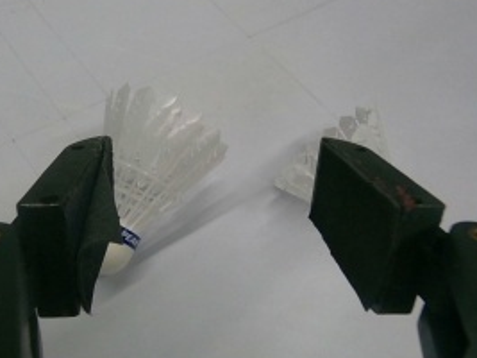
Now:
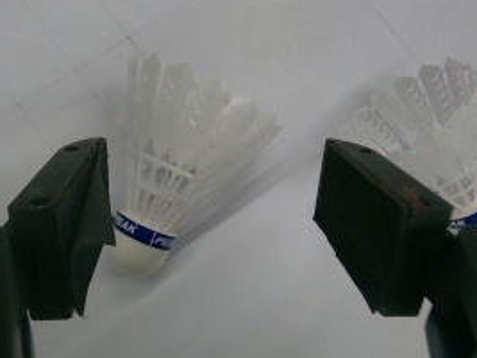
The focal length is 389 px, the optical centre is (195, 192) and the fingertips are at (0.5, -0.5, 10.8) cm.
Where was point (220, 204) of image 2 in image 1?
[181, 224]
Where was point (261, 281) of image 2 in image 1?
[218, 291]
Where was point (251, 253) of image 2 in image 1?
[208, 265]
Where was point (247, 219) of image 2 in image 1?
[205, 236]
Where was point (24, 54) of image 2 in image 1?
[22, 105]
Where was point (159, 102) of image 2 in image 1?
[128, 117]
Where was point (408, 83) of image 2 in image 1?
[333, 131]
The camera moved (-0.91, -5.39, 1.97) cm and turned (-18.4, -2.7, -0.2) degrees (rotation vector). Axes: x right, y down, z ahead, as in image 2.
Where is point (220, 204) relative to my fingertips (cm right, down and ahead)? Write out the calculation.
Match in image 1: (181, 224)
Lens distortion: small
Corrected for the turn = (181, 224) rotated by (18.4, 2.7, 0.2) degrees = (199, 97)
Shift in y = 97 - 204 = -107 px
Pixels from centre = 97 - 192 = -95 px
Depth = (focal length × move down - pixels from centre × move ahead) / shift = (389 × (-5.39) - (-95) × 1.97) / (-107) = (-2096.71 - (-187.15)) / (-107) = -1909.56 / (-107) = 17.8 cm
Right of the camera = (x - centre x) × depth / focal length = (220 - 195) × 17.8 / 389 = 1.1 cm
Down from the camera = (y - centre y) × depth / focal length = (204 - 192) × 17.8 / 389 = 0.5 cm
Offset = (right, down, depth) - fingertips = (1.1, 0.5, 17.8) - (0.5, -0.5, 10.8) = (0.6, 1.0, 7.0) cm
Between the fingers? no
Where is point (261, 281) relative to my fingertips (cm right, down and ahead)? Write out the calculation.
Match in image 1: (218, 291)
Lens distortion: small
Corrected for the turn = (218, 291) rotated by (18.4, 2.7, 0.2) degrees = (236, 164)
Shift in y = 164 - 281 = -117 px
Pixels from centre = 164 - 192 = -28 px
Depth = (focal length × move down - pixels from centre × move ahead) / shift = (389 × (-5.39) - (-28) × 1.97) / (-117) = (-2096.71 - (-55.16)) / (-117) = -2041.55 / (-117) = 17.4 cm
Right of the camera = (x - centre x) × depth / focal length = (261 - 195) × 17.4 / 389 = 3.0 cm
Down from the camera = (y - centre y) × depth / focal length = (281 - 192) × 17.4 / 389 = 4.0 cm
Offset = (right, down, depth) - fingertips = (3.0, 4.0, 17.4) - (0.5, -0.5, 10.8) = (2.5, 4.5, 6.6) cm
Between the fingers? no
